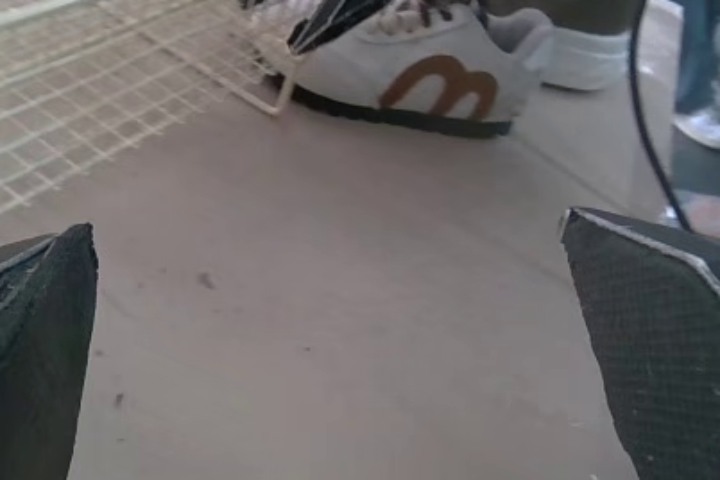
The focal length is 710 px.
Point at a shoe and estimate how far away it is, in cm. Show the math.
Pixel: (445, 68)
Opposite edges: (312, 54), (540, 77)
Apparent size = √((540 - 312)² + (77 - 54)²) = 229 px
Actual size ≈ 12.7 cm
Depth = focal length · actual size / apparent size = 710 · 12.7 / 229 = 39.4 cm
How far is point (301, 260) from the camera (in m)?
0.30
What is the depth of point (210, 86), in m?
0.37
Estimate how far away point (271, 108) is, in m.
0.37
